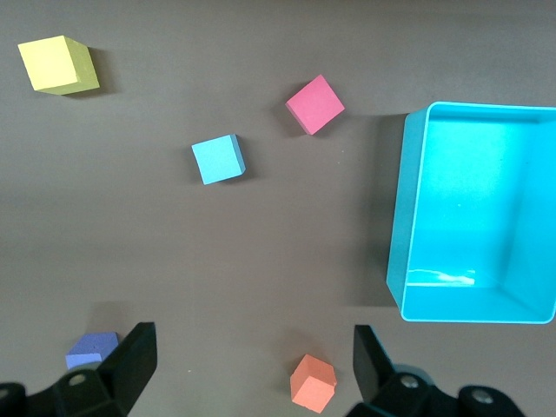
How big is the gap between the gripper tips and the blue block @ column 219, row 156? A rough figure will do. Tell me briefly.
My estimate: 357 mm.
